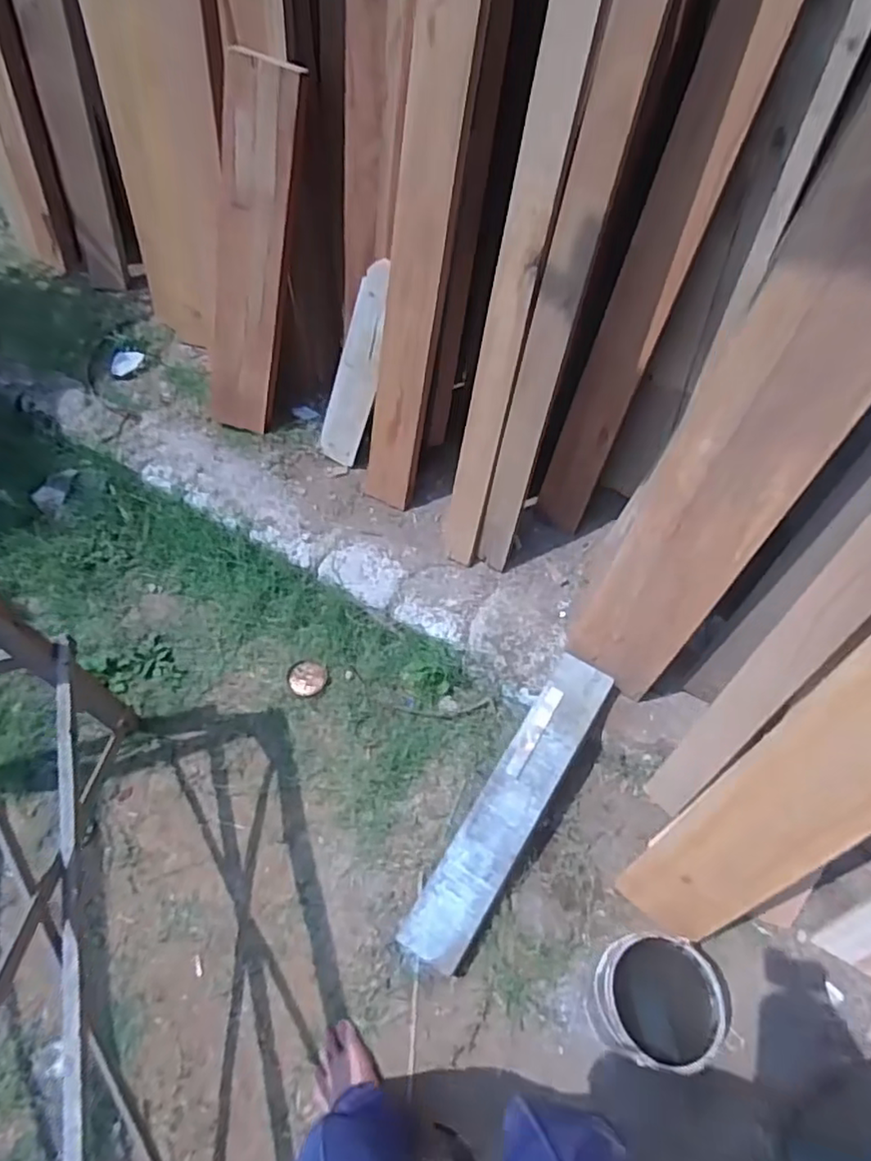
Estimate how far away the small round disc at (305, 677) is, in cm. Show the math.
Edge pixels: (287, 679), (329, 679)
Real size ≈ 10.0 cm
Size in the image = 329 - 287 = 42 px
Focal length ≈ 630 px
Depth = focal length · real size / size in the image = 630 · 10.0 / 42 = 150.0 cm
